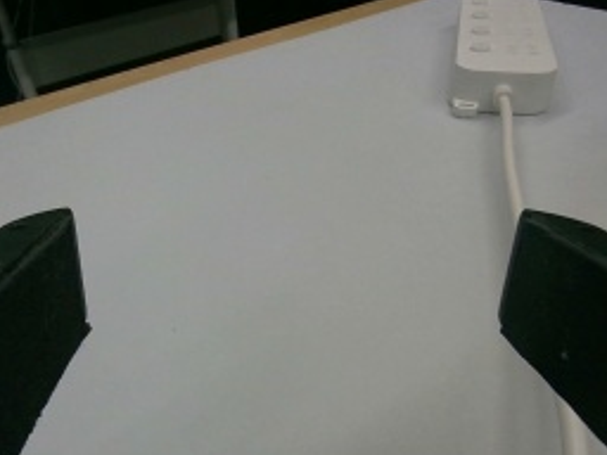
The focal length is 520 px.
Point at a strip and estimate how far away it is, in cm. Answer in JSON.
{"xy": [503, 39], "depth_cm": 40.5}
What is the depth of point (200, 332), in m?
0.235
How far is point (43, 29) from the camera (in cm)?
171.4
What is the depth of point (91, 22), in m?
1.720
